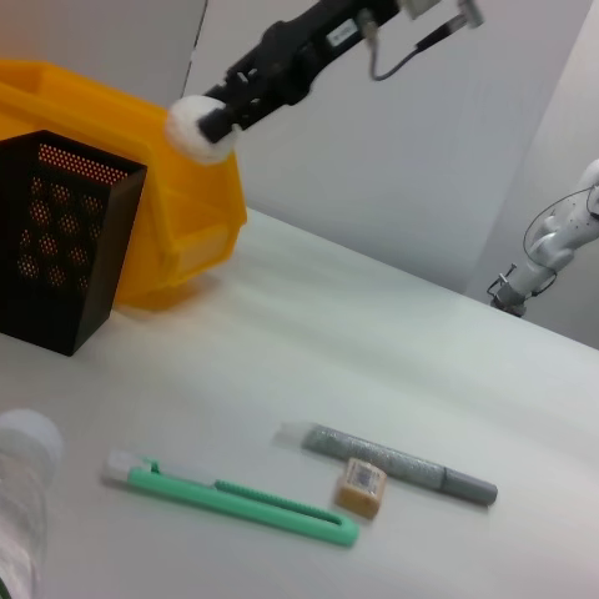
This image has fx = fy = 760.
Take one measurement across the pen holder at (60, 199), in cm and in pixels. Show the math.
True size ≈ 12.9 cm
Edge pixels: (22, 338), (73, 141)
Size in pixels = √((73 - 22)² + (338 - 141)²) = 203 px
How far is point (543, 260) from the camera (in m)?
2.04
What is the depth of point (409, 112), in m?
0.86
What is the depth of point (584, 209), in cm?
197.2
